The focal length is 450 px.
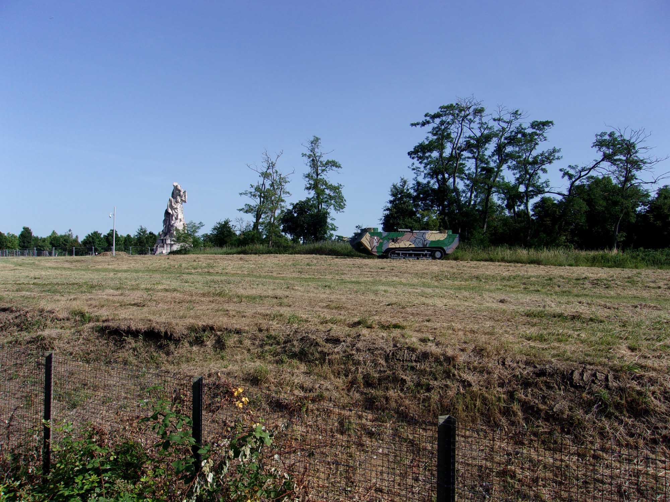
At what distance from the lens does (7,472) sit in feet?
14.9

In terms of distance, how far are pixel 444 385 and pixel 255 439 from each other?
2955 mm

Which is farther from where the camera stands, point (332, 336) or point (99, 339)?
point (99, 339)

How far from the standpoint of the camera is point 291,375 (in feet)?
21.0

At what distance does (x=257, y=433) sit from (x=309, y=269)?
702 inches

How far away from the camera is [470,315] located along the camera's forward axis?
8.47 meters

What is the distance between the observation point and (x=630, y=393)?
195 inches

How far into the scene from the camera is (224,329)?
805 centimetres

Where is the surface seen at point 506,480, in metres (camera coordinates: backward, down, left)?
(-4.13, 2.12, -1.59)

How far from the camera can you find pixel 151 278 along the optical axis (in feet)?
52.5

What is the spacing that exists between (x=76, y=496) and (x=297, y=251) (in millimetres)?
31689

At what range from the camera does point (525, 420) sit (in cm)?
506

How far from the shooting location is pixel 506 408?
17.2 ft

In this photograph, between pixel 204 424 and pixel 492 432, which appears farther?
pixel 204 424

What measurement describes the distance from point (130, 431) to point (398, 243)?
23.3 meters

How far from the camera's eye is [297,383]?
6.20 m

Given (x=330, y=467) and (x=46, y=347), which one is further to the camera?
(x=46, y=347)

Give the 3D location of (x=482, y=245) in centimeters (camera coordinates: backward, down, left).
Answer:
(-3184, -39, -1052)

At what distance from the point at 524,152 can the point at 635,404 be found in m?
36.5

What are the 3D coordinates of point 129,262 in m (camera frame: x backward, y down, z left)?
(-26.58, 0.67, 12.23)

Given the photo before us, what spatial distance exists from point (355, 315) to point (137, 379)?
12.9ft

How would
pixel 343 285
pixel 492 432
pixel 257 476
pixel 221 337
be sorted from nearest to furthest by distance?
pixel 257 476 → pixel 492 432 → pixel 221 337 → pixel 343 285

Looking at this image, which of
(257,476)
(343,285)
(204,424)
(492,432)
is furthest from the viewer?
(343,285)
